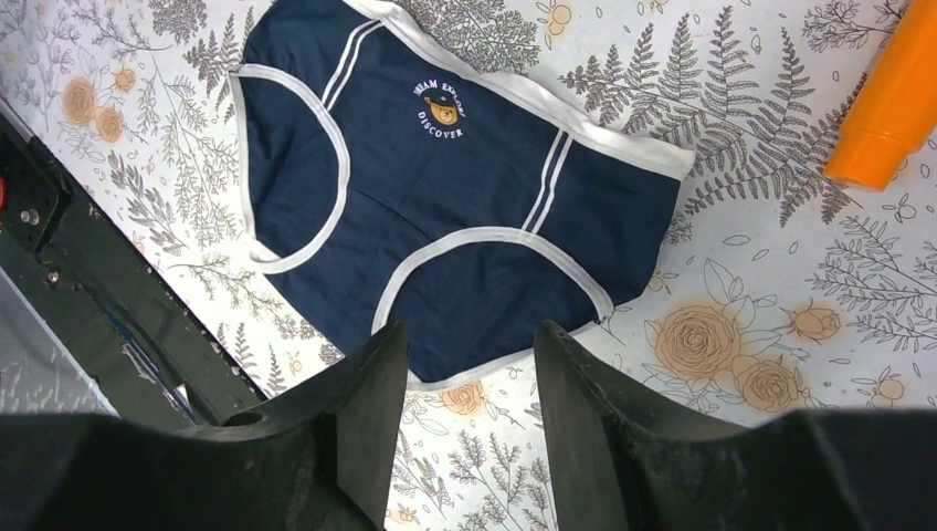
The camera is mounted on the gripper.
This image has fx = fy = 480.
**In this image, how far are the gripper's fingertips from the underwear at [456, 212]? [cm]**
15.4 cm

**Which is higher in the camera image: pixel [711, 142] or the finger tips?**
pixel [711, 142]

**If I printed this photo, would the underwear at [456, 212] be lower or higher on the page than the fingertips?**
higher

